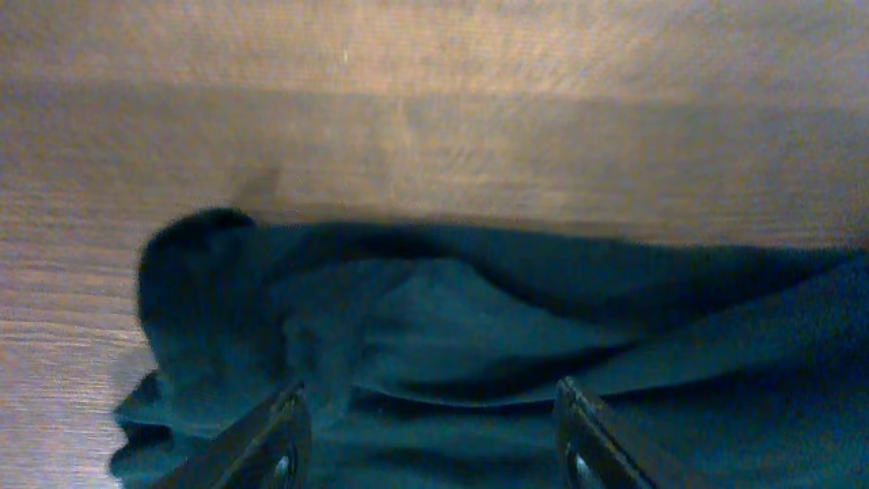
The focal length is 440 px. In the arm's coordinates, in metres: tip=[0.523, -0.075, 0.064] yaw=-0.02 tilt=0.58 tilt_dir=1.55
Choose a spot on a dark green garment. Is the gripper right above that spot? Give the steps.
Dark green garment: pixel (429, 321)
Spot straight below the gripper: (431, 360)
Gap right in the picture: about -0.001 m
Gap up in the picture: about 0.014 m
Picture right, in the arm's axes = (cos(yaw), sin(yaw)) = (cos(-0.02), sin(-0.02)) = (1.000, -0.020)
Picture up, in the arm's axes = (-sin(yaw), cos(yaw)) = (0.020, 1.000)
Move = gap right * picture right + gap up * picture up = -0.001 * (1.000, -0.020) + 0.014 * (0.020, 1.000) = (-0.001, 0.014) m
Goal = tip + move = (0.523, -0.075) + (-0.001, 0.014) = (0.522, -0.061) m
Length of the move = sqrt((-0.001)^2 + 0.014^2) = 0.014 m
Lined up (within 0.02 m)? 0.014 < 0.02, so yes
